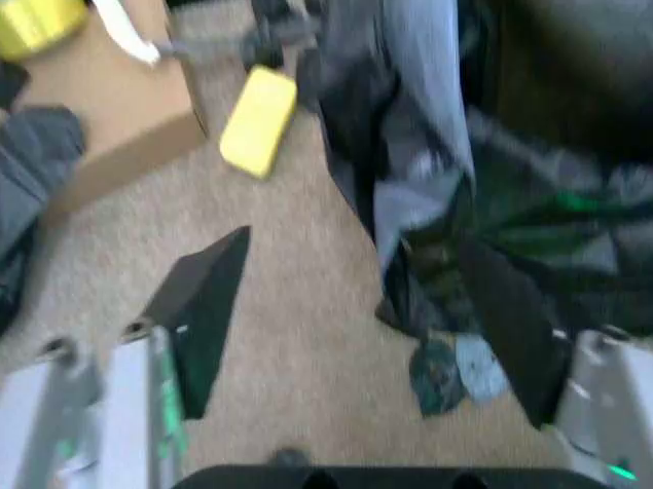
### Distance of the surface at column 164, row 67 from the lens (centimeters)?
43.6 centimeters.

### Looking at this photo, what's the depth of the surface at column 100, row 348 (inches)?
15.6 inches.

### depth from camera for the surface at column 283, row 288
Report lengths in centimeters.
41.7 centimeters.

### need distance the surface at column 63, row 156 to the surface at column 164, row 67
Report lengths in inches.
5.7 inches.

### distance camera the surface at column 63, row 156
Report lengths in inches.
15.6 inches.

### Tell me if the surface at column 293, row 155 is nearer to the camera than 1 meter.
Yes.

